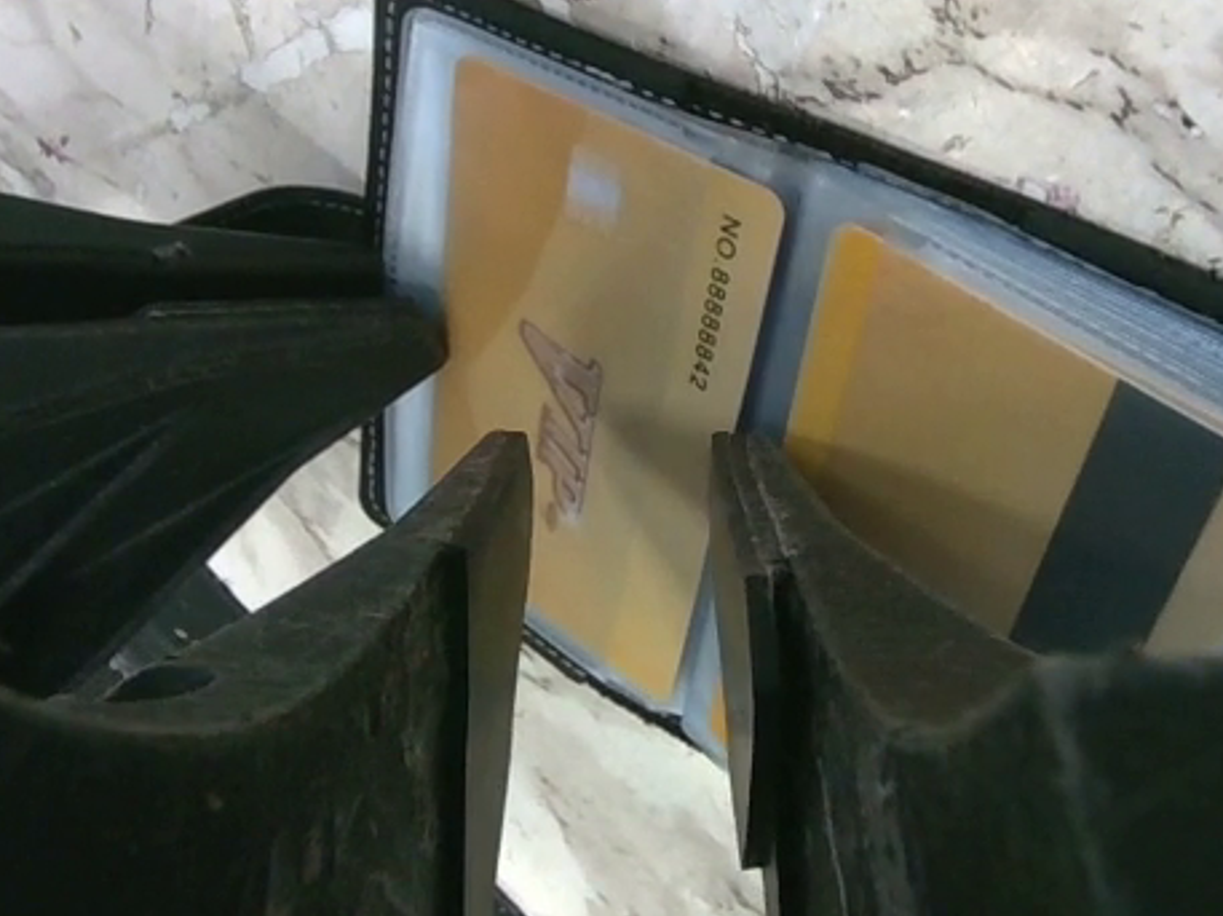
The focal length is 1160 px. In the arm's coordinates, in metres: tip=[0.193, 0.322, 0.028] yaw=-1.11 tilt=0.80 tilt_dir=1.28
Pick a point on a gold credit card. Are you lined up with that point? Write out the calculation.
Gold credit card: at (608, 250)
Spot straight below the gripper: (668, 426)
Gap right in the picture ≈ -0.009 m
Gap up in the picture ≈ 0.024 m
Picture right, in the arm's axes = (cos(yaw), sin(yaw)) = (cos(-1.11), sin(-1.11)) = (0.445, -0.896)
Picture up, in the arm's axes = (-sin(yaw), cos(yaw)) = (0.896, 0.445)
Move = gap right × picture right + gap up × picture up = -0.009 × (0.445, -0.896) + 0.024 × (0.896, 0.445) = (0.017, 0.019) m
Target = tip + move = (0.193, 0.322) + (0.017, 0.019) = (0.210, 0.341) m
Length of the move = √(0.017² + 0.019²) = 0.025 m
Lined up (within 0.02 m)? 0.025 ≥ 0.02, so no
